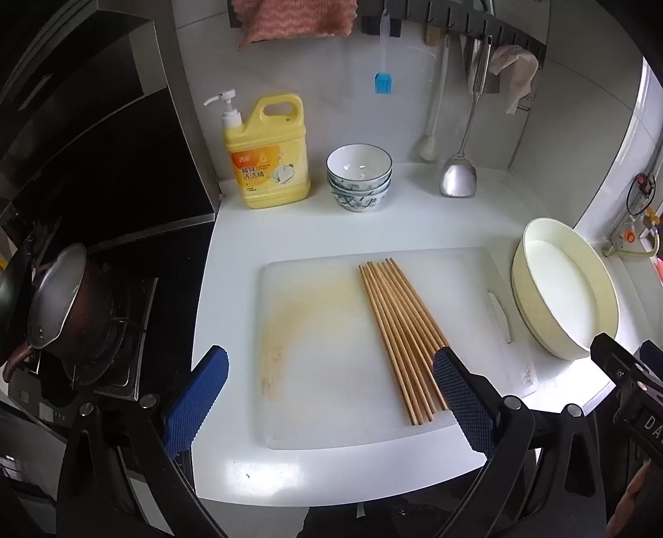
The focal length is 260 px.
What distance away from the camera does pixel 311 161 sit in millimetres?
499

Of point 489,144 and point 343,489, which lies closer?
point 343,489

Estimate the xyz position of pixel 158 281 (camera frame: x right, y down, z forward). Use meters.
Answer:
(-0.326, 0.009, 0.399)

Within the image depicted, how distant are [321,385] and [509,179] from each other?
68.8 centimetres

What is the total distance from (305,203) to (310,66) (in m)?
0.276

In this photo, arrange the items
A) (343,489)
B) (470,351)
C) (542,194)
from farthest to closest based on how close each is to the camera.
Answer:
(542,194) → (470,351) → (343,489)

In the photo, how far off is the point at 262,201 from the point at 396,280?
294 millimetres

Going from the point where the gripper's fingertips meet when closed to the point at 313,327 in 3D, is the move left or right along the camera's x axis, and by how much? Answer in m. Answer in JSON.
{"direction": "left", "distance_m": 0.024}

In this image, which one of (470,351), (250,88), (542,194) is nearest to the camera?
(470,351)

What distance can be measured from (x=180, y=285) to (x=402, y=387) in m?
0.390

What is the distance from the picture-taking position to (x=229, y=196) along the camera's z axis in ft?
1.704

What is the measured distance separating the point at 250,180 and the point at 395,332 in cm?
35.3

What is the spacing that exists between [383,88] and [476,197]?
0.342m

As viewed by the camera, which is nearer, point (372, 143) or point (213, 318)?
point (213, 318)

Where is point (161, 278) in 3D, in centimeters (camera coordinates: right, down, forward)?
(-32.1, 0.3, 40.3)

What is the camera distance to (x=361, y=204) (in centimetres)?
43.5

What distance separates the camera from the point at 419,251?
40.2 centimetres

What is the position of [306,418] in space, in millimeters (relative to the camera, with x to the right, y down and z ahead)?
(-30, 169, 267)

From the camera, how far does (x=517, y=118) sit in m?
0.405

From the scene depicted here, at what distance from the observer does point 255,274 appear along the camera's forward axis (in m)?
0.399

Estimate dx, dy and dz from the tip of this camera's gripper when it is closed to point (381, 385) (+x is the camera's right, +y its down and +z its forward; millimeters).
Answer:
(61, 98, 157)

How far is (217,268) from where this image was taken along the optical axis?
0.409 meters

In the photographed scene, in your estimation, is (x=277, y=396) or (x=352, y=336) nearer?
(x=277, y=396)

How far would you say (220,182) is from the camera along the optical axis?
1.622 feet

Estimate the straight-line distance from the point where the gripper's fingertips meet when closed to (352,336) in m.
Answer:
0.201

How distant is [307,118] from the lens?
0.416 metres

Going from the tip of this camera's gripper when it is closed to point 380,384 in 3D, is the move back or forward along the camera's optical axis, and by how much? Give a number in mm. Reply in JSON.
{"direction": "forward", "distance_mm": 158}
